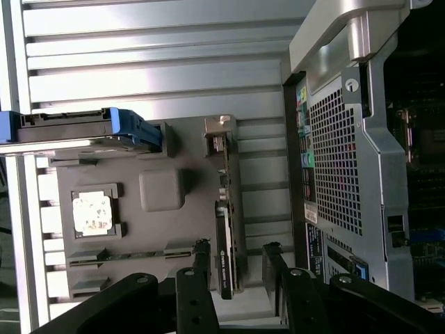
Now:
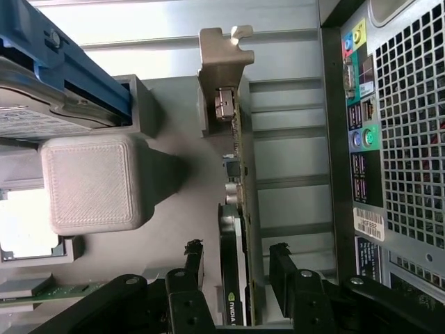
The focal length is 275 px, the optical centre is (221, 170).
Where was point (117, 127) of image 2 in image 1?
[152, 153]
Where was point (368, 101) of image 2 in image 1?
[308, 136]
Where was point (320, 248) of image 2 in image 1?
[283, 231]
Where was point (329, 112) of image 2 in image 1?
[288, 141]
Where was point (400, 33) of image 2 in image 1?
[321, 101]
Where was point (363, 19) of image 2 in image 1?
[305, 86]
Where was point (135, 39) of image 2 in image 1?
[160, 90]
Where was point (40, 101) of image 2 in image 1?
[124, 148]
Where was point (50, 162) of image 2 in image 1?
[143, 181]
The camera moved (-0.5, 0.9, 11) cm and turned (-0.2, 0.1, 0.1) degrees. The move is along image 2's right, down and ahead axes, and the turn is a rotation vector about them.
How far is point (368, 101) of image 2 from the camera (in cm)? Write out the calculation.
In image 1: (308, 136)
Lens distortion: small
With the camera's turn undone = (308, 136) rotated by (0.2, -0.1, -0.1) degrees = (307, 135)
Disparity in x = 307 - 368 = -61 px
Pixels from centre = 307 - 221 = 86 px
Depth = (focal length * move right - pixels from centre * move ahead) / disparity = (275 * (-0.5) - 86 * 11) / (-61) = (-137.5 - 946) / (-61) = -1083.5 / (-61) = 17.8 cm
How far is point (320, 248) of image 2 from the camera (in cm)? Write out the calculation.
In image 1: (283, 231)
Lens distortion: small
With the camera's turn undone = (283, 231) rotated by (0.2, -0.1, -0.1) degrees = (283, 230)
Disparity in x = 283 - 320 = -37 px
Pixels from centre = 283 - 221 = 62 px
Depth = (focal length * move right - pixels from centre * move ahead) / disparity = (275 * (-0.5) - 62 * 11) / (-37) = (-137.5 - 682) / (-37) = -819.5 / (-37) = 22.1 cm
